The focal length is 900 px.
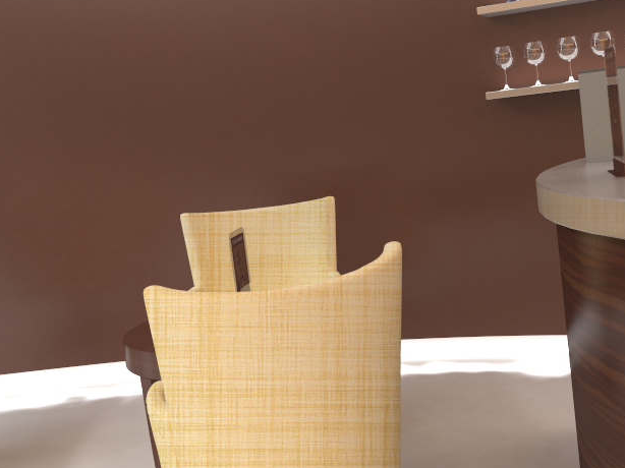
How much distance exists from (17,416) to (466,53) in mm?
3066

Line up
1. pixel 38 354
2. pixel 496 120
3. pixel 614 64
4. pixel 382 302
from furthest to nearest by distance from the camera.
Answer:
1. pixel 38 354
2. pixel 496 120
3. pixel 614 64
4. pixel 382 302

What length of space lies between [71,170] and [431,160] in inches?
81.5

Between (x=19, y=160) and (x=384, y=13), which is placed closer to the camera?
(x=384, y=13)

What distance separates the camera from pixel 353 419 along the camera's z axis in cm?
232

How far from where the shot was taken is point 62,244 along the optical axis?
529 centimetres

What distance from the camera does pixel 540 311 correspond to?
4.80 meters

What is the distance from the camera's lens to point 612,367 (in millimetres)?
2458

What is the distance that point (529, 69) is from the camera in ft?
15.1

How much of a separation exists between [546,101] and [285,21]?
1481 millimetres

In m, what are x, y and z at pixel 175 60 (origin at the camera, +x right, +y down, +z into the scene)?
(-0.78, -0.99, 5.09)

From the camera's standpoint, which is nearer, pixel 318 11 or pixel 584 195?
pixel 584 195

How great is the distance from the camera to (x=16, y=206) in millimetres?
5269

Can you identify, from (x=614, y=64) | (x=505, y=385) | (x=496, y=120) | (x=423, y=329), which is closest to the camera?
(x=614, y=64)

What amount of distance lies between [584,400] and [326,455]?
90 centimetres

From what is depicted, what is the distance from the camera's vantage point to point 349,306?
2261 mm

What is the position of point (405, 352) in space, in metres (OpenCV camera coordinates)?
(0.53, 0.68, 5.18)

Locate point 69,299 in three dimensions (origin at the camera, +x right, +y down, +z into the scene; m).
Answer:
(-1.43, 0.38, 5.33)

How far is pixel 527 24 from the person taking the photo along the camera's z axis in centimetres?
458

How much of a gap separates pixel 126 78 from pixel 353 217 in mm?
1521

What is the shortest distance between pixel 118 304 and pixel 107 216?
525 millimetres

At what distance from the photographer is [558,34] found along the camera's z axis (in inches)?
178
